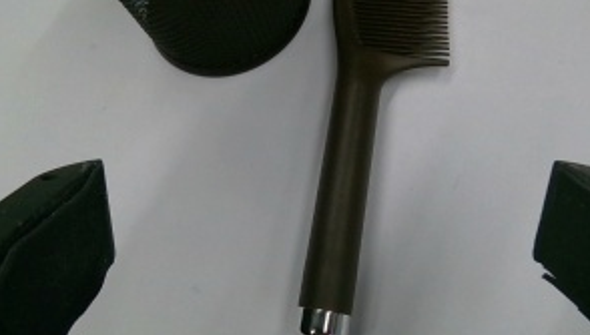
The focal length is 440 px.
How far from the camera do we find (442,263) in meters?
0.161

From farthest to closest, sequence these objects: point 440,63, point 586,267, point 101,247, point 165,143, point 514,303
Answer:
point 165,143 → point 440,63 → point 514,303 → point 101,247 → point 586,267

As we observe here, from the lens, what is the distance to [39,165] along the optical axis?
210 millimetres

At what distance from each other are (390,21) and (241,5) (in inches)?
2.50

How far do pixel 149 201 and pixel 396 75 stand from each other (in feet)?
0.397

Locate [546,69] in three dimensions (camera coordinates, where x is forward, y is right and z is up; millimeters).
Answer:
(176, 102, 40)

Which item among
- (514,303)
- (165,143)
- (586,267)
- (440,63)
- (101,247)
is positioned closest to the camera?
(586,267)

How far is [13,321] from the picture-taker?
6.2 cm

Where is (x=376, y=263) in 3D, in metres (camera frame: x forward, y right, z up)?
(0.166, 0.031, -0.037)

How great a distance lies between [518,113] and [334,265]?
0.097m

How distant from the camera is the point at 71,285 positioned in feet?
0.255

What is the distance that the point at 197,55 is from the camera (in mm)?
193

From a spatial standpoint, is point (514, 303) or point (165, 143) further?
point (165, 143)

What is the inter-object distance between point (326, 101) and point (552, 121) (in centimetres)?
9.0

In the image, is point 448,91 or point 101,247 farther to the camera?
point 448,91

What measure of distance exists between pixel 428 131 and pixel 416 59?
0.030 m

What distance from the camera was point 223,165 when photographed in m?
0.191

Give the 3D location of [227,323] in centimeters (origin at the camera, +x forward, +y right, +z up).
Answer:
(16.9, -2.6, -6.1)

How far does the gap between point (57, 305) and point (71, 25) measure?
206mm

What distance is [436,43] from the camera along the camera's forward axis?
0.183 metres

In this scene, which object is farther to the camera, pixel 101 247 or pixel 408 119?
pixel 408 119

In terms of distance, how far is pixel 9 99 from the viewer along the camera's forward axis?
227 mm

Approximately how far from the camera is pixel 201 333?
0.170 metres
